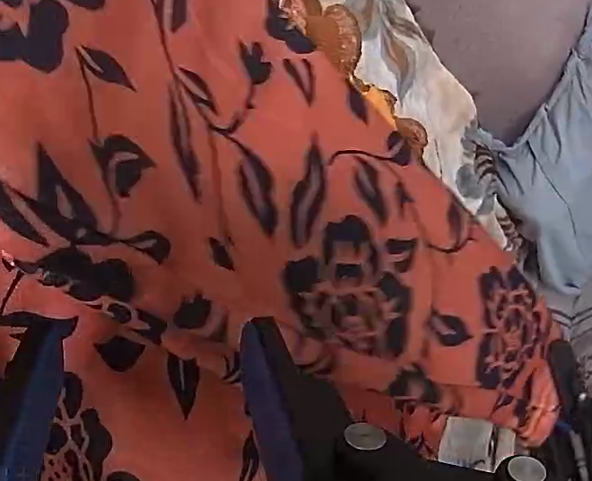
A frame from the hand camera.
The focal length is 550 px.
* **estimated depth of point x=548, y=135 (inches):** 23.1
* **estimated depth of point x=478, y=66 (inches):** 21.7
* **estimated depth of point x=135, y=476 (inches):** 6.5
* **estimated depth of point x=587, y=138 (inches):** 21.9
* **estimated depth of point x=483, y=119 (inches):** 24.3
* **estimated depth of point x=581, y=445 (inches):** 10.3
